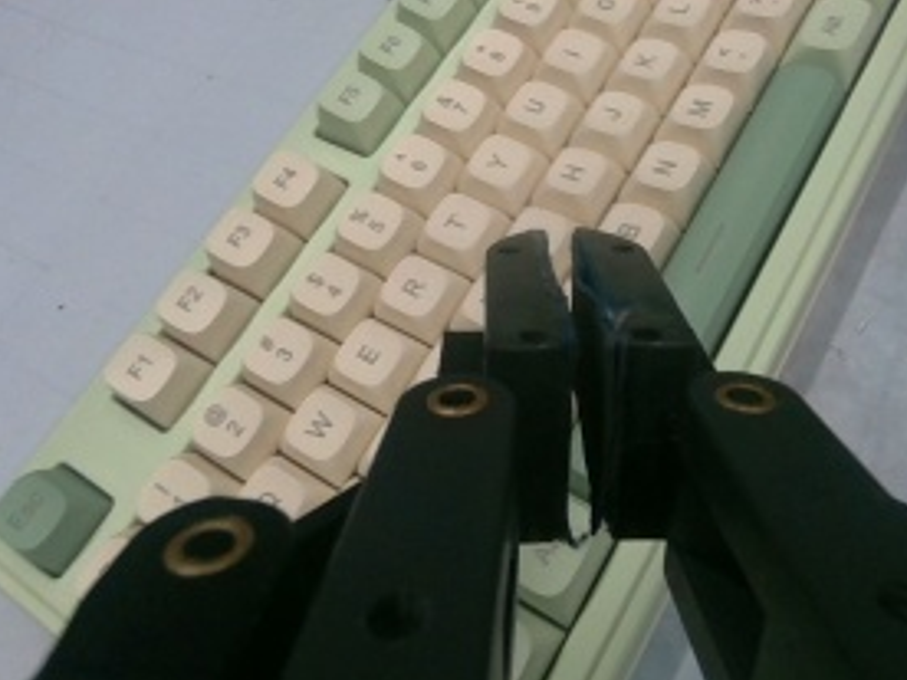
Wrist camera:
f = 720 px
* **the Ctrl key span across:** 1.9cm
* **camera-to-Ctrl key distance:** 15.3cm
